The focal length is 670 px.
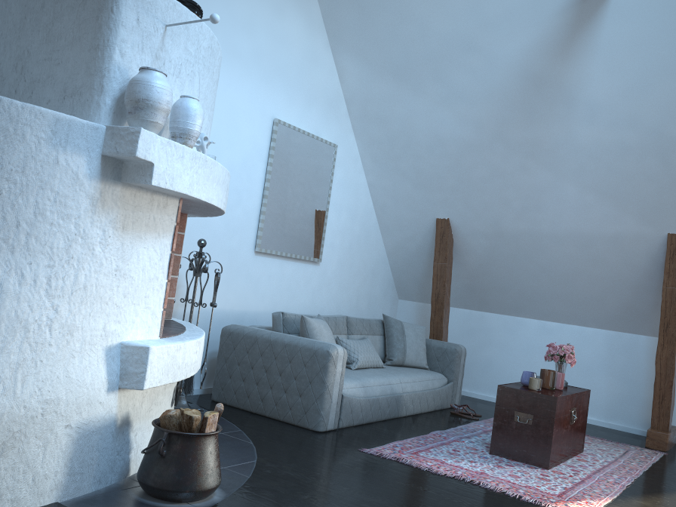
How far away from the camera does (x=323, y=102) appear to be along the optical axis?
21.3ft

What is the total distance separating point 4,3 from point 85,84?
0.91m

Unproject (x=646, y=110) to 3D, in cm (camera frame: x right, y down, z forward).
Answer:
(244, -113, 527)

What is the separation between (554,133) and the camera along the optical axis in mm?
5780

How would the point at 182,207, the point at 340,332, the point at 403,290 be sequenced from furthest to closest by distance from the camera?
the point at 403,290, the point at 340,332, the point at 182,207

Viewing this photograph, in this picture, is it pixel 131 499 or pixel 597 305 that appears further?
pixel 597 305

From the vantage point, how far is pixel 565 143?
19.0 feet

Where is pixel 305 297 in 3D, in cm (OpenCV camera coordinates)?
(-31, 43, 654)

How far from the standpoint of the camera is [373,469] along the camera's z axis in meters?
3.93

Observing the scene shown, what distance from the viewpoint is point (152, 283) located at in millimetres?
3256

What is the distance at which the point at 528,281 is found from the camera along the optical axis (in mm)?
6868

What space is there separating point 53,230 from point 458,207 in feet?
15.4

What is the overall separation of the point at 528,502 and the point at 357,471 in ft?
3.13

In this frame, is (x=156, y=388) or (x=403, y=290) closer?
(x=156, y=388)

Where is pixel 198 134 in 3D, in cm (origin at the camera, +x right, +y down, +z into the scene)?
(-67, -57, 320)

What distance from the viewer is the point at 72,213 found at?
111 inches

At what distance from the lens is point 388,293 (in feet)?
25.8

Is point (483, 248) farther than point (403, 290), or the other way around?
point (403, 290)

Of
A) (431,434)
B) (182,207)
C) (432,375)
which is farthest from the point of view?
(432,375)

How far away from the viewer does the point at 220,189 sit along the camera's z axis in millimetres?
3628

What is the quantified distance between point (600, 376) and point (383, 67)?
147 inches

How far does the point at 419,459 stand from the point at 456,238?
10.5 feet

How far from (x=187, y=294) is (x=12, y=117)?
2555mm
